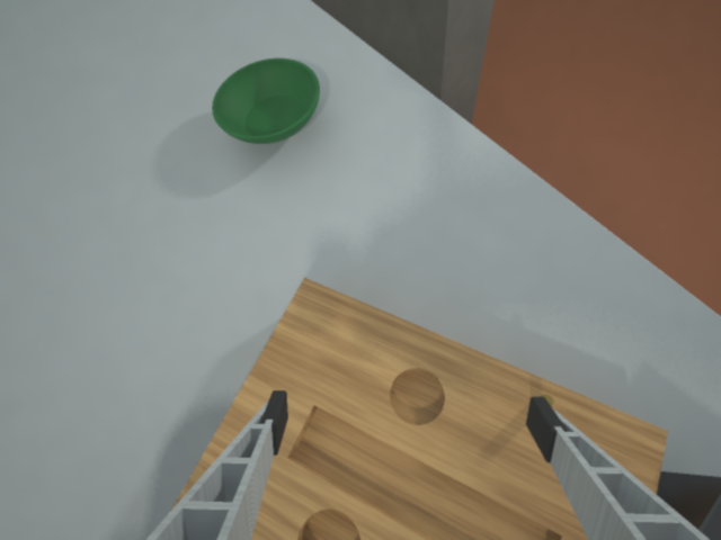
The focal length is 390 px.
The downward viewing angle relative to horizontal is 64 degrees.
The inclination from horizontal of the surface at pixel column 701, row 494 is 90 degrees.
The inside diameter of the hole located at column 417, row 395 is 3.0 cm.
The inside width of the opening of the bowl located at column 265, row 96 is 8.9 cm.
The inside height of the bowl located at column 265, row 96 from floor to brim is 2.4 cm.
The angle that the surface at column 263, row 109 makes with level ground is 0 degrees.
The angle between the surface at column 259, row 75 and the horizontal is 57 degrees.
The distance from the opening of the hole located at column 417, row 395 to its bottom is 0.9 cm.
